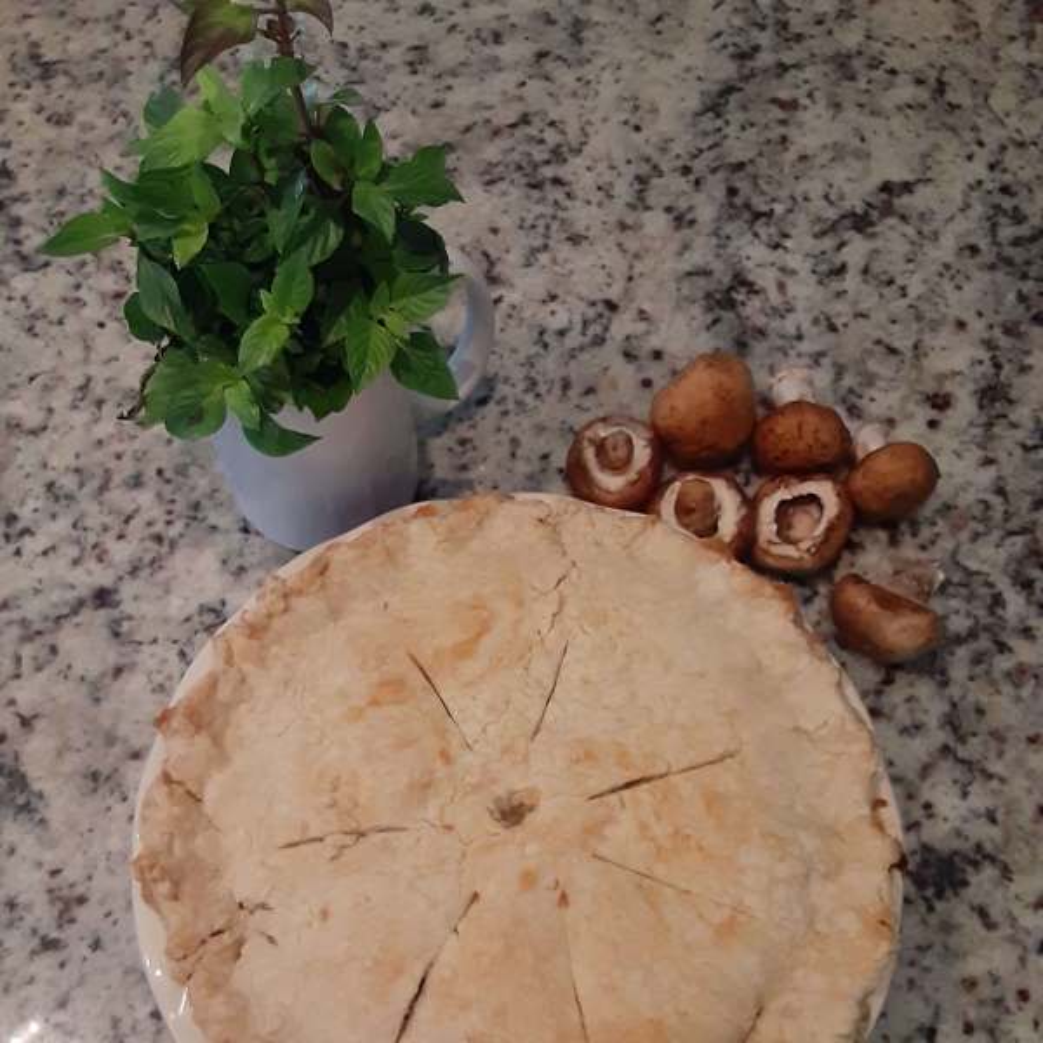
depth reading for the white plate rim: 58.7cm
object width the pie: 24.6cm
camera range to the mushroom cap located at column 882, row 621: 61.5cm
longest side of the mushroom cap located at column 882, row 621: 4.4cm
the white plate rim width (real): 24.8cm
the white mushroom located at column 706, row 510 size along longest axis: 3.9cm
